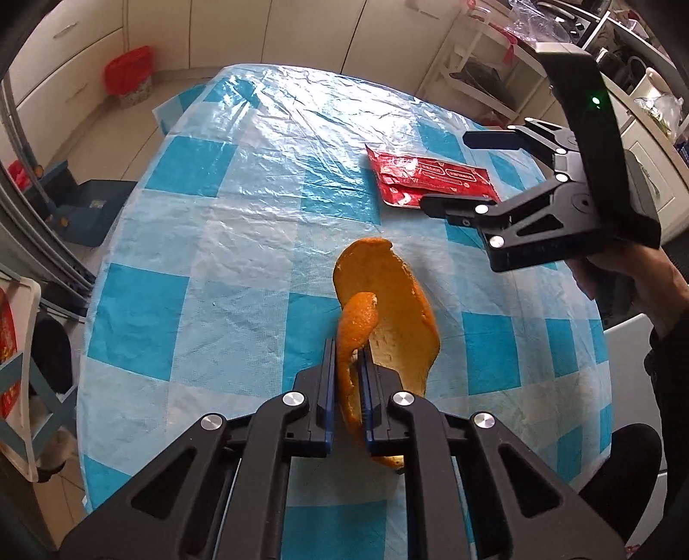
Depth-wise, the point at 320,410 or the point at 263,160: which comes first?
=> the point at 320,410
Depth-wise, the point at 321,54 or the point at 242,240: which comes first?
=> the point at 242,240
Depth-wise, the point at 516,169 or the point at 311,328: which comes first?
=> the point at 311,328
